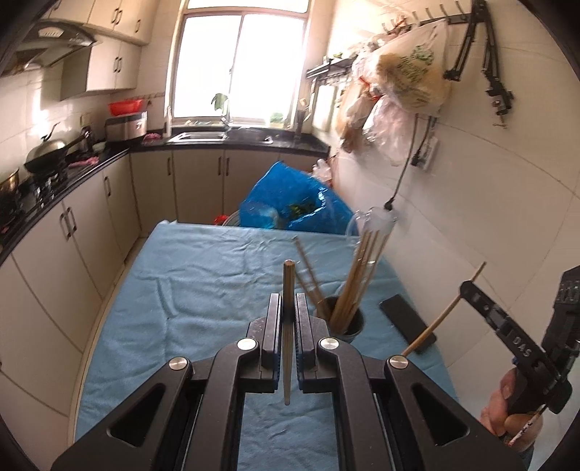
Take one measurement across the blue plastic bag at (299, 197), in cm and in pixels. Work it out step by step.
True size ≈ 38.6 cm
Edges: (248, 193), (343, 201)
Size in pixels = √((343 − 248)² + (201 − 193)²) = 95 px
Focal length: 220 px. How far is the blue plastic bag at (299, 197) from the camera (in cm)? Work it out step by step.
Depth = focal length × true size / size in pixels = 220 × 38.6 / 95 = 89.4 cm
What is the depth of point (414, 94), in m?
0.440
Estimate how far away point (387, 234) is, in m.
0.552
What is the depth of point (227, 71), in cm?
149.8
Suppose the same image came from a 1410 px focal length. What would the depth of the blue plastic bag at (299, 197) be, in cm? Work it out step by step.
Depth = focal length × true size / size in pixels = 1410 × 38.6 / 95 = 572.9 cm
